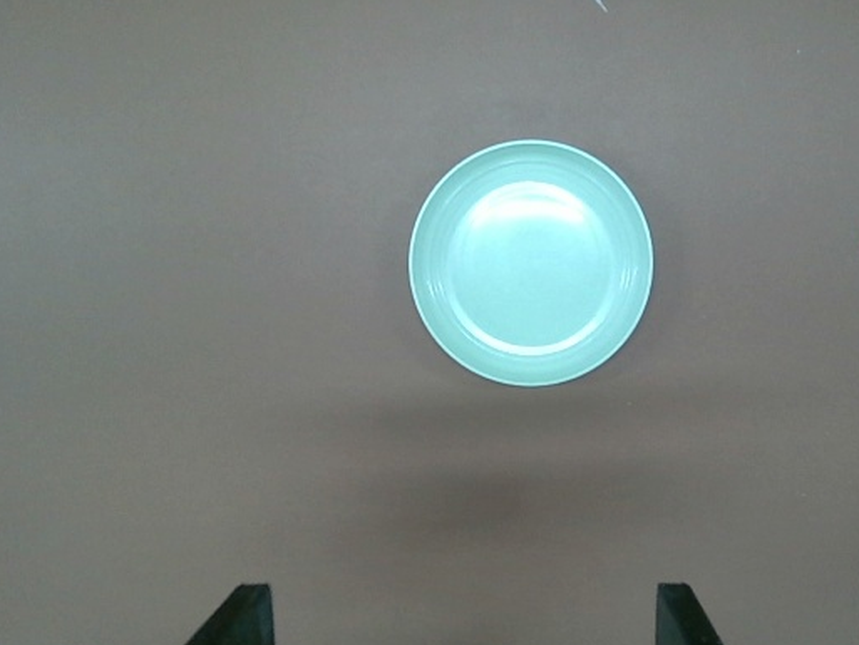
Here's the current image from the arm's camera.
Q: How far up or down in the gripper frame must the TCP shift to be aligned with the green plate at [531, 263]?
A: Up: 0.102 metres
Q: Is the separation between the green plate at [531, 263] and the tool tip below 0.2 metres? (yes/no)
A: No
